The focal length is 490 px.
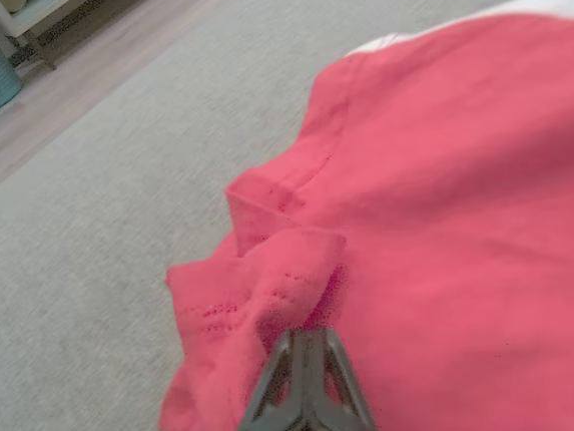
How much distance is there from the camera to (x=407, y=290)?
10.4 cm

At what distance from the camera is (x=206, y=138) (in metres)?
0.271

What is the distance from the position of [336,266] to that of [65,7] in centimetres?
205.1

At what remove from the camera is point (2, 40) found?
1808mm

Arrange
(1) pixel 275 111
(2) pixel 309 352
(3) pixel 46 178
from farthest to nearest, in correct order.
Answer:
(3) pixel 46 178 → (1) pixel 275 111 → (2) pixel 309 352

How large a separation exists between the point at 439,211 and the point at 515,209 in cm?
1.6

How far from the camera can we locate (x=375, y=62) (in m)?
0.153

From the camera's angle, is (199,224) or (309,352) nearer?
(309,352)

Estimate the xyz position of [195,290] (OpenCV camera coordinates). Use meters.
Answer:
(-0.023, 0.019, 0.123)

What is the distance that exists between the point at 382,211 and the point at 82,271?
6.81 inches

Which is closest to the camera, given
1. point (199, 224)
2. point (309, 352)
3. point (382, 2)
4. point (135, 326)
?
point (309, 352)

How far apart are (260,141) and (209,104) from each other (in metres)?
0.072

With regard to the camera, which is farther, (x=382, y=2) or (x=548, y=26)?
(x=382, y=2)

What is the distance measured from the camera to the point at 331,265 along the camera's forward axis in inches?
4.28

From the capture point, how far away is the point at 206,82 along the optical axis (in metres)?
0.327

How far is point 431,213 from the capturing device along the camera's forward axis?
0.114 metres

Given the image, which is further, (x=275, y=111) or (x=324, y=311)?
(x=275, y=111)

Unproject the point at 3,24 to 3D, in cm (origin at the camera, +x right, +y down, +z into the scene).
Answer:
(-91.7, -61.0, 173.4)

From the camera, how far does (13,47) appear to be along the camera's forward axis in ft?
6.108

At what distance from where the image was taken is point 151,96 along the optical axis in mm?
355

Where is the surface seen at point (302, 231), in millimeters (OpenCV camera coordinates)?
(3, 4, 114)

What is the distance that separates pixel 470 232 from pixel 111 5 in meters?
2.273
